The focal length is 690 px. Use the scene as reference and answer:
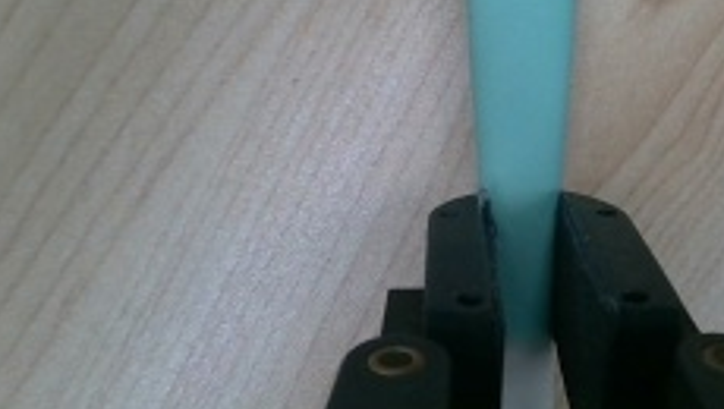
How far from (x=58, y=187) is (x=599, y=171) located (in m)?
0.092

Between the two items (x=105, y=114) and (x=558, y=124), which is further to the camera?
(x=105, y=114)

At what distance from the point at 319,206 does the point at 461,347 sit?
0.167 feet

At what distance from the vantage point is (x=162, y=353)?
0.121m

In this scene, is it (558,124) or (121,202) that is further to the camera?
(121,202)

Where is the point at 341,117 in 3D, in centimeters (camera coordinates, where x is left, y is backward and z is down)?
(0.3, -11.7, -1.5)

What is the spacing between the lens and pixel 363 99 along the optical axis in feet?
0.384

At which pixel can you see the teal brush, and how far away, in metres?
(524,26), 0.091 metres

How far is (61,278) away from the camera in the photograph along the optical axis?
0.406 feet

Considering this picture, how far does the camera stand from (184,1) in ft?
0.399

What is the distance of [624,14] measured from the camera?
111 mm

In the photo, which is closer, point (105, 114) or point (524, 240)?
point (524, 240)

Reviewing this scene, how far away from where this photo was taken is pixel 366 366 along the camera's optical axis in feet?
0.228

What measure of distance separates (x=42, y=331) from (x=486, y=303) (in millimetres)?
86

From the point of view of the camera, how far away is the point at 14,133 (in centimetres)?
12.5

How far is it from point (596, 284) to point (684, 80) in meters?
0.056

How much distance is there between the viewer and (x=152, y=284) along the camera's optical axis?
0.122 m

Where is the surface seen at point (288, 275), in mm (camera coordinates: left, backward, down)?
(12, -118, 12)
